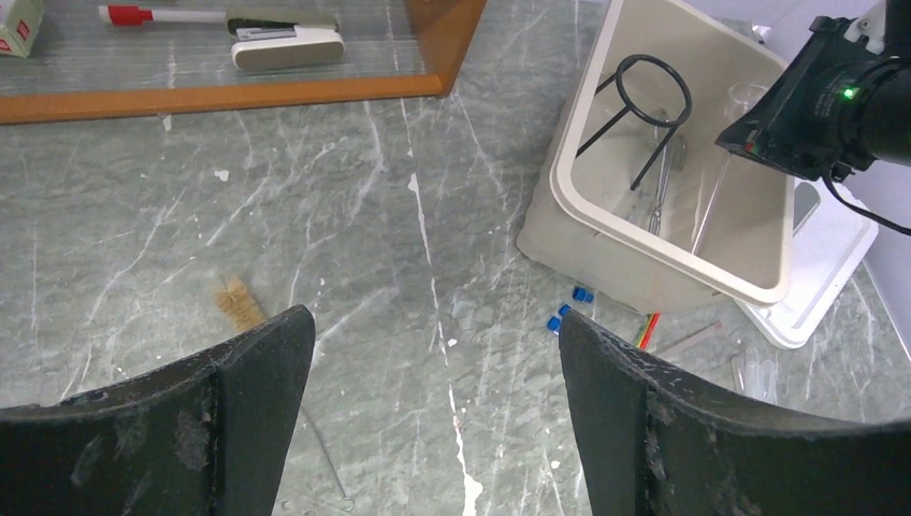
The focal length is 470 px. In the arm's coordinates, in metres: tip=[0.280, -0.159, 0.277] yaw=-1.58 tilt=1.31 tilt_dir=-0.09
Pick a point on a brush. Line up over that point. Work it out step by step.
Brush: at (235, 301)
Spot straight below the gripper: (355, 403)
Offset right in the image ≈ -0.104 m
Offset up in the image ≈ 0.071 m
Image right, in the arm's axes = (cos(yaw), sin(yaw)) = (cos(-1.58), sin(-1.58)) = (-0.009, -1.000)
Image up, in the arm's axes = (-sin(yaw), cos(yaw)) = (1.000, -0.009)
Move = offset right · image right + offset up · image up = -0.104 · (-0.009, -1.000) + 0.071 · (1.000, -0.009) = (0.072, 0.103) m
Target = tip + move = (0.280, -0.159) + (0.072, 0.103) = (0.352, -0.056) m
Distance to move = √(0.072² + 0.103²) = 0.126 m
Lined up already (within 0.02 m)? 0.126 ≥ 0.02, so no
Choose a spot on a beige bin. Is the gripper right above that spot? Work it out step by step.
Beige bin: at (640, 266)
Spot straight below the gripper: (355, 403)
Offset right in the image ≈ 0.215 m
Offset up in the image ≈ 0.110 m
Image right, in the arm's axes = (cos(yaw), sin(yaw)) = (cos(-1.58), sin(-1.58)) = (-0.009, -1.000)
Image up, in the arm's axes = (-sin(yaw), cos(yaw)) = (1.000, -0.009)
Move = offset right · image right + offset up · image up = 0.215 · (-0.009, -1.000) + 0.110 · (1.000, -0.009) = (0.108, -0.216) m
Target = tip + move = (0.280, -0.159) + (0.108, -0.216) = (0.388, -0.375) m
Distance to move = √(0.108² + (-0.216)²) = 0.241 m
Lined up (within 0.02 m)? 0.241 ≥ 0.02, so no
